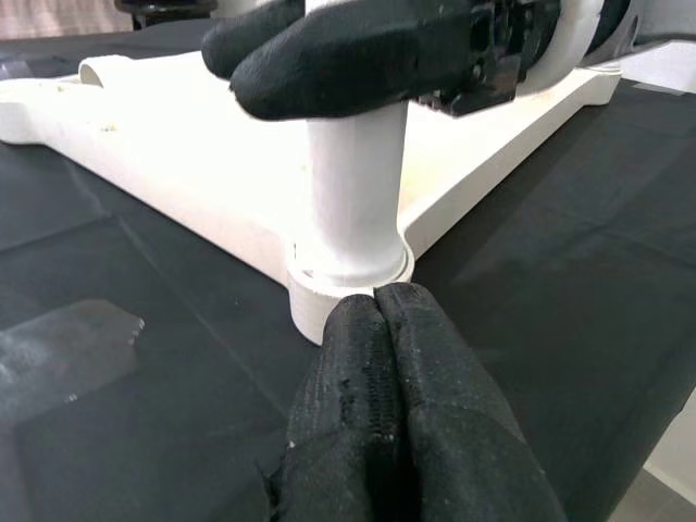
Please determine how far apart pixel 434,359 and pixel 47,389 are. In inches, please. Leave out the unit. 7
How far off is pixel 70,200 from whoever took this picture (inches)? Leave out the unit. 11
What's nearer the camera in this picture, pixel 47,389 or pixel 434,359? pixel 434,359
